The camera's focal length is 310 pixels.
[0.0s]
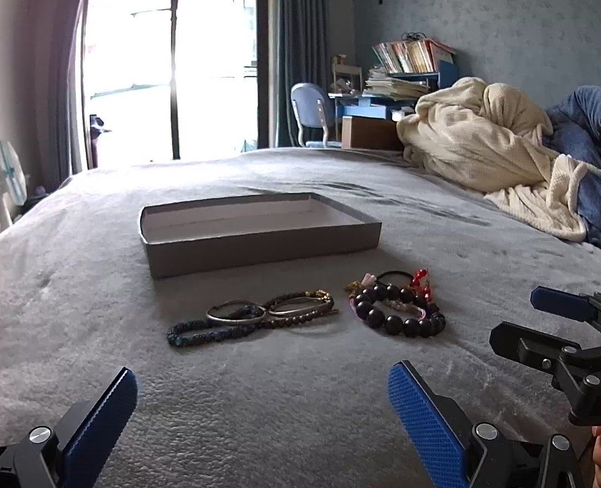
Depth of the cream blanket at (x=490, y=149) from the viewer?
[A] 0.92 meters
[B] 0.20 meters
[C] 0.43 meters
[A] 0.92 meters
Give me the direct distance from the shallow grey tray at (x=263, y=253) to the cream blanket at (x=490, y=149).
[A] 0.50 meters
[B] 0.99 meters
[B] 0.99 meters
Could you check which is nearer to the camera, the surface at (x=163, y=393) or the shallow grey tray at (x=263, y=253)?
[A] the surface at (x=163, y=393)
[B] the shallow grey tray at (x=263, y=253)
[A] the surface at (x=163, y=393)
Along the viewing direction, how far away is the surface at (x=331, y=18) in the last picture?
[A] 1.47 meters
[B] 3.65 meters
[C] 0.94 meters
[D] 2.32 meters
[D] 2.32 meters
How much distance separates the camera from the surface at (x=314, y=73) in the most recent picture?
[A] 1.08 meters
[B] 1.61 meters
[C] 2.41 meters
[C] 2.41 meters
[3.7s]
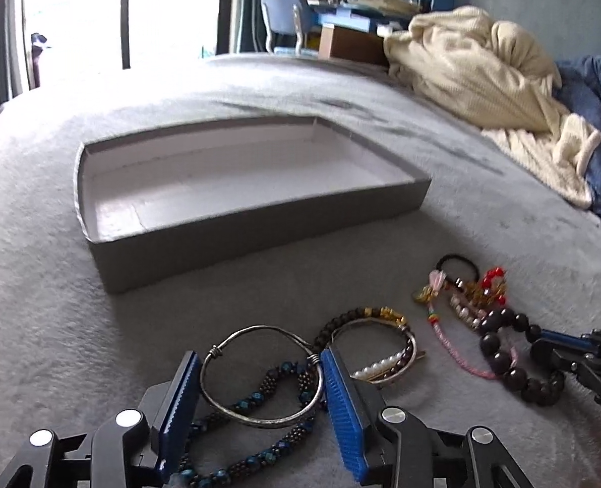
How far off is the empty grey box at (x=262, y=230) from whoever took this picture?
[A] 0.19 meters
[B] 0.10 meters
[A] 0.19 meters
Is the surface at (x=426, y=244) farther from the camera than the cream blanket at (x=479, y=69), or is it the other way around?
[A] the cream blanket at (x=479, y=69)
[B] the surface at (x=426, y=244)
[A] the cream blanket at (x=479, y=69)
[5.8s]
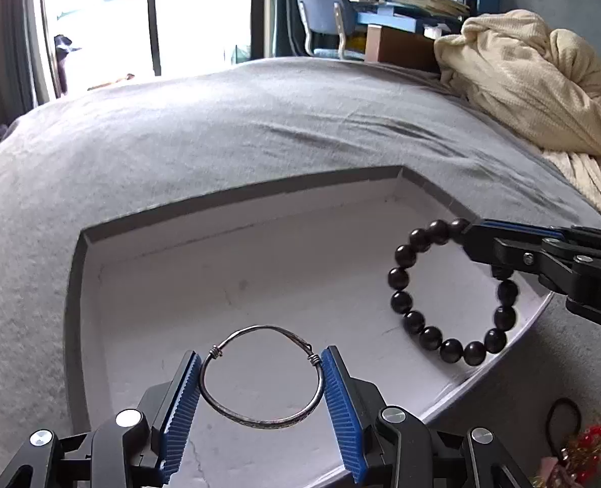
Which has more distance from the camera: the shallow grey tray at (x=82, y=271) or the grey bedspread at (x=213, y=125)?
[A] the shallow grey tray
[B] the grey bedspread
[B] the grey bedspread
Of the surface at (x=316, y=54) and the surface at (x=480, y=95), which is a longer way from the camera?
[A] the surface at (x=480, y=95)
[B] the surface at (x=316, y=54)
[B] the surface at (x=316, y=54)
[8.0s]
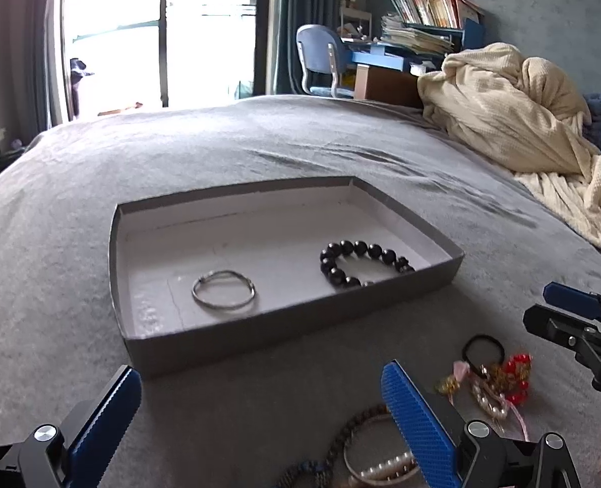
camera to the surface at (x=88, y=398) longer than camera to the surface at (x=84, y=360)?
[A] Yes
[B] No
[B] No
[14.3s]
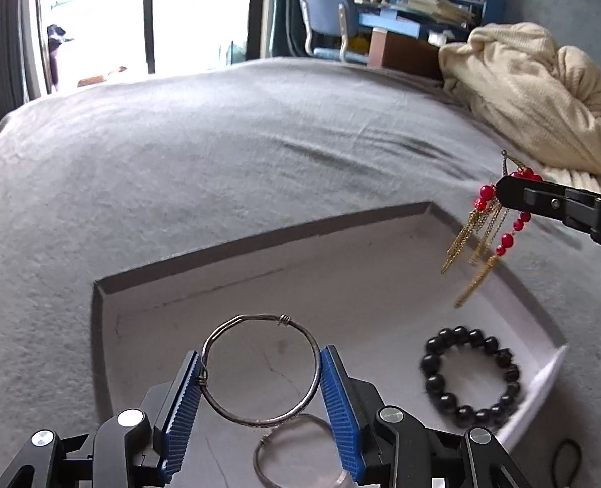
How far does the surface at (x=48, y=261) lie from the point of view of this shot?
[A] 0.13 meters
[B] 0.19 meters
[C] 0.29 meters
[B] 0.19 meters
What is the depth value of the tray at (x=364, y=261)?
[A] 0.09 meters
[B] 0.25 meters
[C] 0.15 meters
[B] 0.25 meters
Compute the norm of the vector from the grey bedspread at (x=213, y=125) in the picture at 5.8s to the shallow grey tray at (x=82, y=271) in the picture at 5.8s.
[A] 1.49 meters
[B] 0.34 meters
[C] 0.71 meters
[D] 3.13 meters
[B] 0.34 meters
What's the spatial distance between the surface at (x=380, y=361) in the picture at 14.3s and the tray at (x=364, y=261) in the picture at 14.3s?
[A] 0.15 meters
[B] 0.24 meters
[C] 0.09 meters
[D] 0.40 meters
[C] 0.09 meters
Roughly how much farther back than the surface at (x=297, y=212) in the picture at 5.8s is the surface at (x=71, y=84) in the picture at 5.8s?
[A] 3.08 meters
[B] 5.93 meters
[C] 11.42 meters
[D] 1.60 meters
[D] 1.60 meters
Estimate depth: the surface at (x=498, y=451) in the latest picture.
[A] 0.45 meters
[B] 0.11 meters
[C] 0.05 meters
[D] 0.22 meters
[C] 0.05 meters
